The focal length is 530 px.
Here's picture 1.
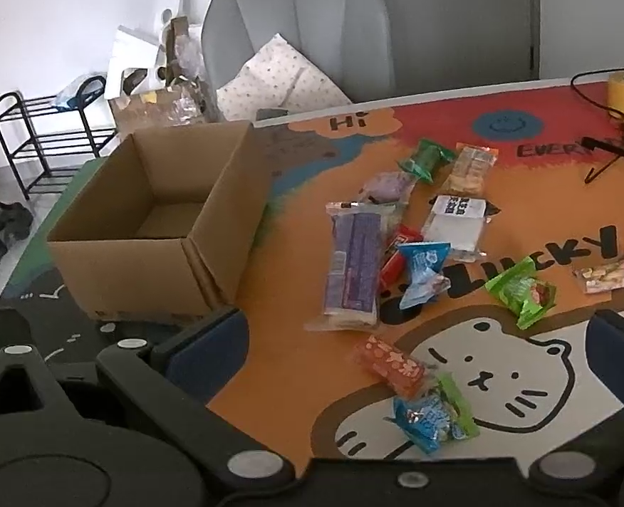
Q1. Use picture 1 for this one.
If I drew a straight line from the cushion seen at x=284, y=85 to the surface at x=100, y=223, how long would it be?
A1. 0.8 m.

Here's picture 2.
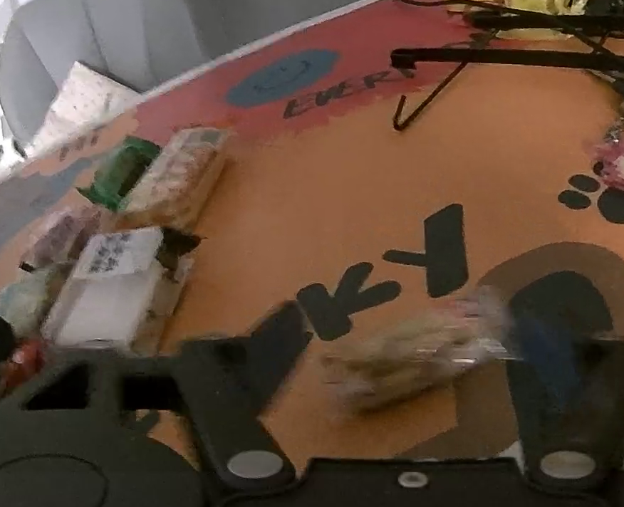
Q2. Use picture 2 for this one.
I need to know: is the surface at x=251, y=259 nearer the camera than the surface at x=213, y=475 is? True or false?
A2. False.

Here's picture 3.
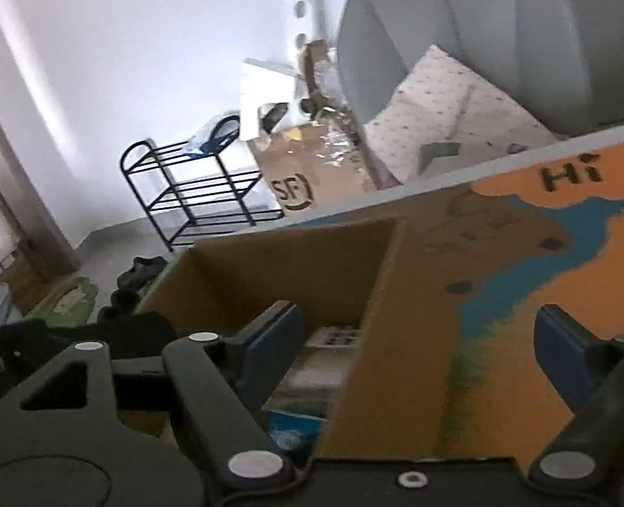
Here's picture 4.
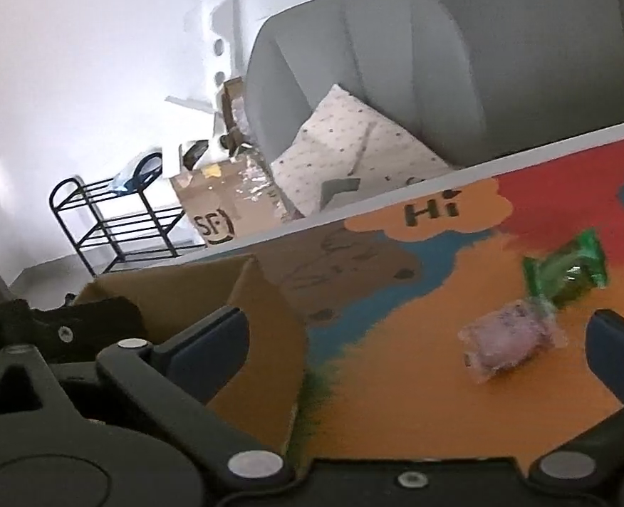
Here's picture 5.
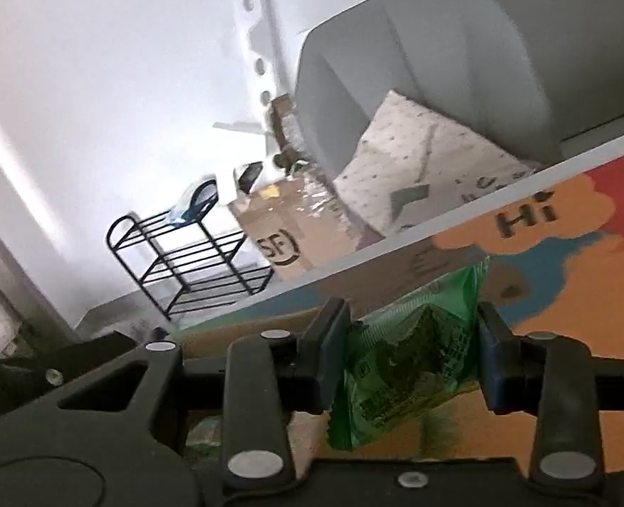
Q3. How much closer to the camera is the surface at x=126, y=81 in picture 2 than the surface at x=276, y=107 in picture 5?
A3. 0.8 m.

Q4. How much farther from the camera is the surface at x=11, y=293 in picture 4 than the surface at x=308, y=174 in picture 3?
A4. 0.8 m.

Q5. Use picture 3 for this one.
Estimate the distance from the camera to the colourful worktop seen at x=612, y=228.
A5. 0.3 m.

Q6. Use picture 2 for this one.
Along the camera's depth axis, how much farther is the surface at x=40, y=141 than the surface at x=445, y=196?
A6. 0.7 m.

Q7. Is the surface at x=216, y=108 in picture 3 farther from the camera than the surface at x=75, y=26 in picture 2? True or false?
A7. True.

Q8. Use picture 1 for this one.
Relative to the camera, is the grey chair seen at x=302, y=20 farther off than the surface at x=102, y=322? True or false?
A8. True.

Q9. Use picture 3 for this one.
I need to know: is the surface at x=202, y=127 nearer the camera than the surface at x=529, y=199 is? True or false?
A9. False.

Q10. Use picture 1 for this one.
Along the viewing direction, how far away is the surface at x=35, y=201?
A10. 2.4 m.

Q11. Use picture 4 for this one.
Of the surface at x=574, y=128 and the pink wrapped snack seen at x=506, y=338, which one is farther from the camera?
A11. The surface at x=574, y=128.

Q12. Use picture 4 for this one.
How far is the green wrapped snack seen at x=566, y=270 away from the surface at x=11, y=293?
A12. 3.0 m.

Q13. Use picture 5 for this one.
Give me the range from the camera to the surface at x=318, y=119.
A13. 1.0 m.

